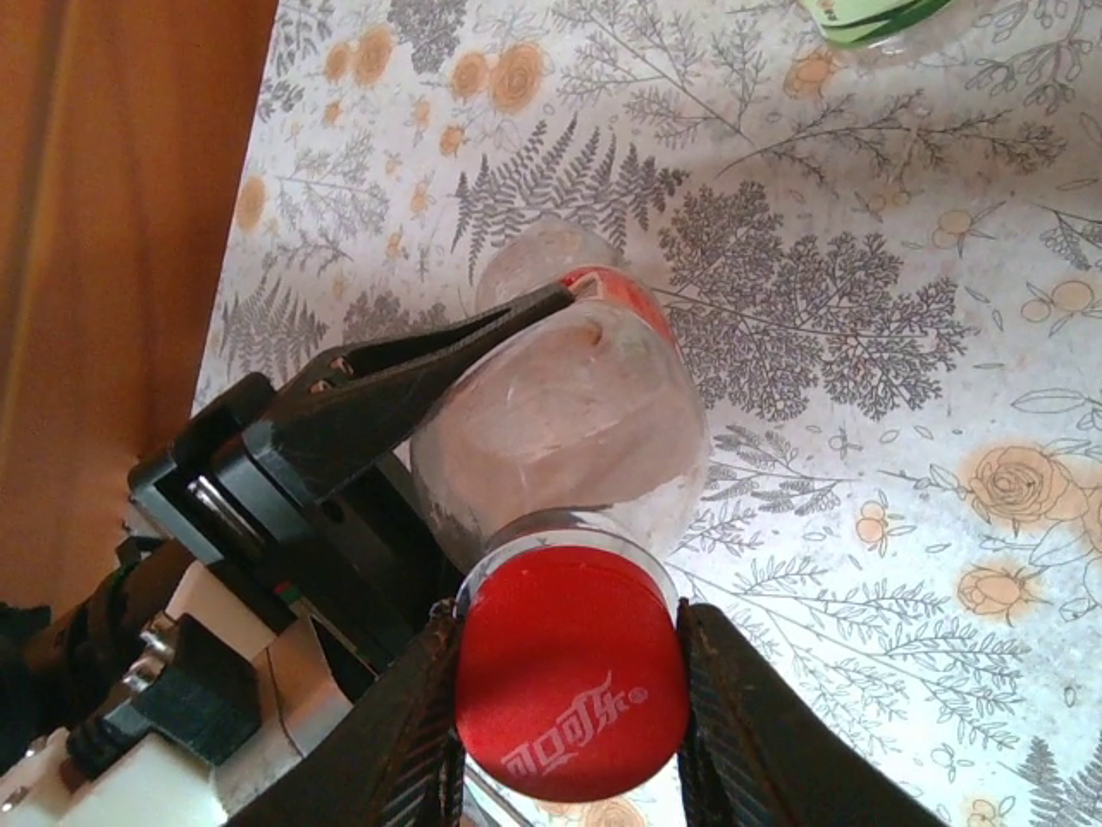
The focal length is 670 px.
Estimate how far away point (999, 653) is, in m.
0.237
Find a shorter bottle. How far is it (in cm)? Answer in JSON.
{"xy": [560, 460], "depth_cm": 13.4}
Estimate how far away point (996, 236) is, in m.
0.243
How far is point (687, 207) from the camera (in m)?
0.319
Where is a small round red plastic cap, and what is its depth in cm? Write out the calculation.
Position in the image: (572, 690)
Edge pixels: (458, 674), (684, 674)
Size in the image = 684 - 458 = 226 px
Physical size: about 2.9 cm
Depth = focal length * physical size / size in the image = 670 * 2.9 / 226 = 8.6 cm
